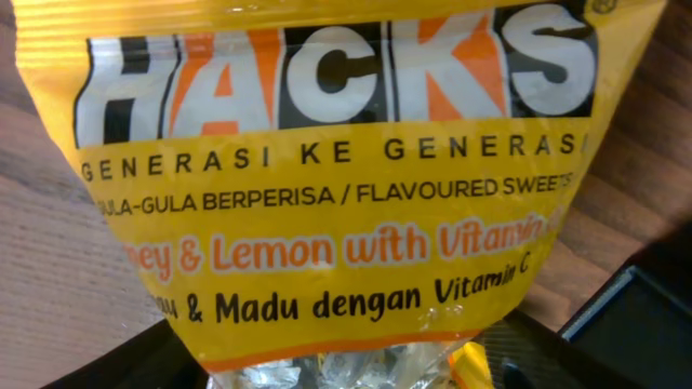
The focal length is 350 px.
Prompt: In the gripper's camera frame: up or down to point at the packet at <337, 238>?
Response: Up.

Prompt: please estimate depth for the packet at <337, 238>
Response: About 5.8cm.

